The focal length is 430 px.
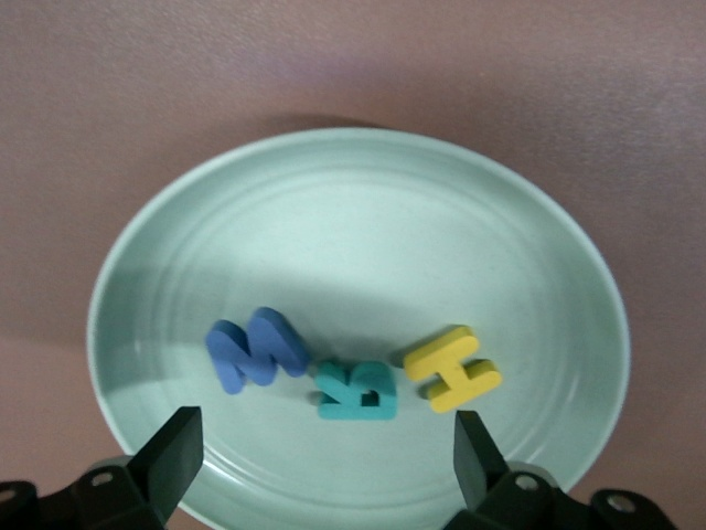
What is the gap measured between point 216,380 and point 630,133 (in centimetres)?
18.8

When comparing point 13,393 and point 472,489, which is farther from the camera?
point 13,393

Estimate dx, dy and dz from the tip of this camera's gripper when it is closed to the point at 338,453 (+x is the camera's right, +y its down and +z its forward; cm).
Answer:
(0.2, 2.6, 4.0)

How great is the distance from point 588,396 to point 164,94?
19.1cm

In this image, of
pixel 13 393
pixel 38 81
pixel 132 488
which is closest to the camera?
pixel 132 488

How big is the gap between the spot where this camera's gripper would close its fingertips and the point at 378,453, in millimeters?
51

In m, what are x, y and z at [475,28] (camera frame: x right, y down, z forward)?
(0.038, -0.076, 0.134)

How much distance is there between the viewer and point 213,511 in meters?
0.20

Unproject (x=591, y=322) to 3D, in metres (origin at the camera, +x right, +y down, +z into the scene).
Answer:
(0.084, 0.019, 0.152)

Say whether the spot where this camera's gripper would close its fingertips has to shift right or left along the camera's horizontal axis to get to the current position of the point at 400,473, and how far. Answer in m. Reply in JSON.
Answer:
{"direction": "right", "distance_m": 0.032}

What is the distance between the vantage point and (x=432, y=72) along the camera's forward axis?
5.50 inches

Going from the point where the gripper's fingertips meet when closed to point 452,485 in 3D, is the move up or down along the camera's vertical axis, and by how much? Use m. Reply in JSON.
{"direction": "down", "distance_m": 0.041}

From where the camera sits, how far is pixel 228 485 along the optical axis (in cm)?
20.2

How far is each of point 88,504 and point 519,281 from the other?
0.482 feet

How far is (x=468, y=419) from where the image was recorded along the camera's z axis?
14.1 centimetres

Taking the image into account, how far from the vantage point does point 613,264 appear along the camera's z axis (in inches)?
6.48

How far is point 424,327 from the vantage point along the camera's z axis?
0.17m

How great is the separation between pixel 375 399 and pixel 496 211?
0.09m

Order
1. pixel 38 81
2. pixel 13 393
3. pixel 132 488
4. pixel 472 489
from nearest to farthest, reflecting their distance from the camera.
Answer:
pixel 132 488 → pixel 472 489 → pixel 38 81 → pixel 13 393

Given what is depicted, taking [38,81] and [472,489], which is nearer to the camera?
[472,489]

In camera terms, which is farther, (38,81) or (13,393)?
(13,393)

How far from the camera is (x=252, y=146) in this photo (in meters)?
0.12

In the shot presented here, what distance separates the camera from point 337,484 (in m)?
0.21

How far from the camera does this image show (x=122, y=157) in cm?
15.5

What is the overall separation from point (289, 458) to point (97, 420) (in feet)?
0.32

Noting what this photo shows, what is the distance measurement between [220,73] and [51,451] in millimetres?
210

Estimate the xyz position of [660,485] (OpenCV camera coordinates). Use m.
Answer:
(0.152, 0.108, 0.212)
